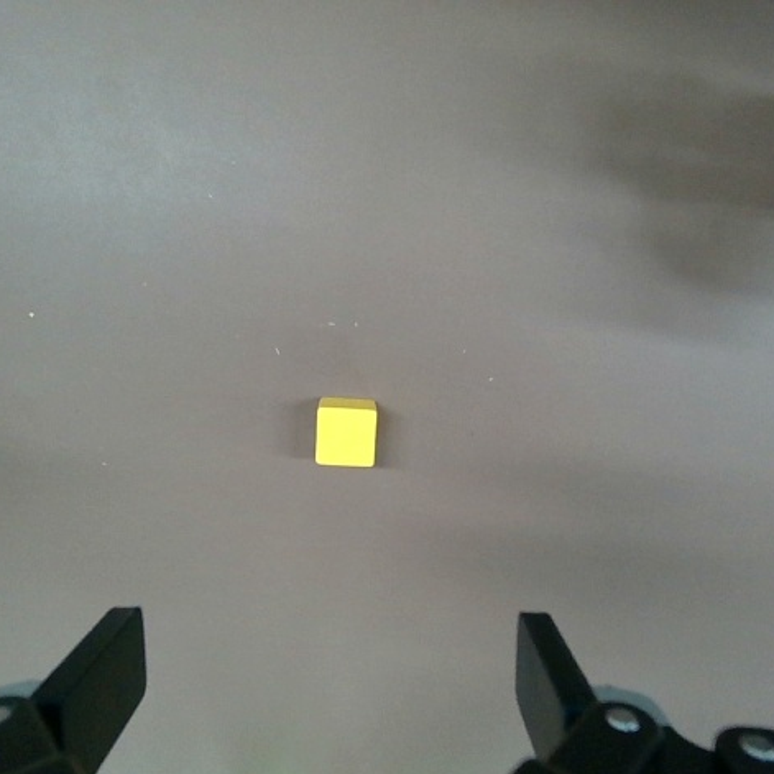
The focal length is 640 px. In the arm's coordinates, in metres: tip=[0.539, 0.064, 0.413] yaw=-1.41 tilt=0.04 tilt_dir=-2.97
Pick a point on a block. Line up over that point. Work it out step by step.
Block: at (347, 423)
Spot straight below the gripper: (362, 393)
Error right in the picture ≈ -0.012 m
Error up in the picture ≈ -0.018 m
Picture right, in the arm's axes = (cos(yaw), sin(yaw)) = (cos(-1.41), sin(-1.41)) = (0.160, -0.987)
Picture up, in the arm's axes = (-sin(yaw), cos(yaw)) = (0.987, 0.160)
Move = error right * picture right + error up * picture up = -0.012 * (0.160, -0.987) + (-0.018) * (0.987, 0.160) = (-0.020, 0.009) m
Goal = tip + move = (0.539, 0.064) + (-0.020, 0.009) = (0.519, 0.073) m
Length of the move = sqrt((-0.020)^2 + 0.009^2) = 0.022 m
Lined up to begin with (within 0.02 m)? 0.022 >= 0.02, so no
